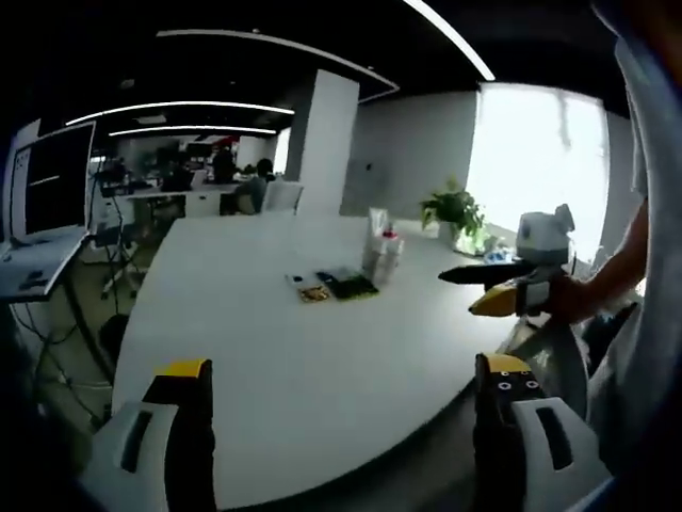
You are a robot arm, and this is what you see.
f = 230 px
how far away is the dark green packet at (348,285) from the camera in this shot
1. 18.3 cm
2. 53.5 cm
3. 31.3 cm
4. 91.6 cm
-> 2. 53.5 cm
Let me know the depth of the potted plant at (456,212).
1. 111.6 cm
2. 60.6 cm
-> 1. 111.6 cm
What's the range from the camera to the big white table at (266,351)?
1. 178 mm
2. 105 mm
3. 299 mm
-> 3. 299 mm
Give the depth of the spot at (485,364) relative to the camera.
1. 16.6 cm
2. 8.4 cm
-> 2. 8.4 cm
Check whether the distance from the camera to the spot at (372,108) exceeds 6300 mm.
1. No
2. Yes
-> 1. No
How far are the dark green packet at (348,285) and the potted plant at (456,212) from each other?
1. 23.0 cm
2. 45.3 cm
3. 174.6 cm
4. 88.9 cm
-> 4. 88.9 cm
